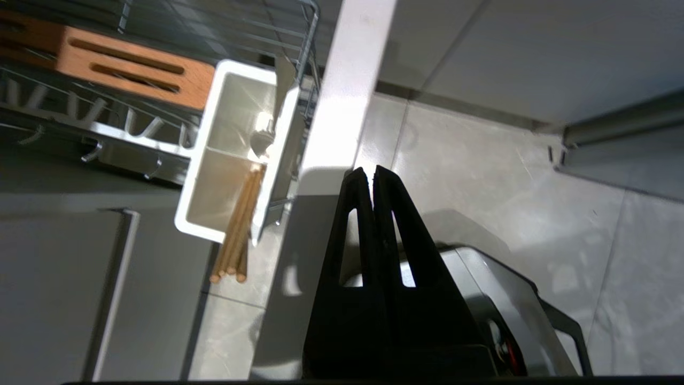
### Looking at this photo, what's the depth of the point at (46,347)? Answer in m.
0.367 m

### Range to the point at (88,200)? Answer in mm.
387 mm

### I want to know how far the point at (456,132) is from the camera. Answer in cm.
88.8 cm

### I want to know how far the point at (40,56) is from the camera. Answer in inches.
14.9 in

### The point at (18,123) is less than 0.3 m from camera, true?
no

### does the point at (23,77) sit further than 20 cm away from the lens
yes

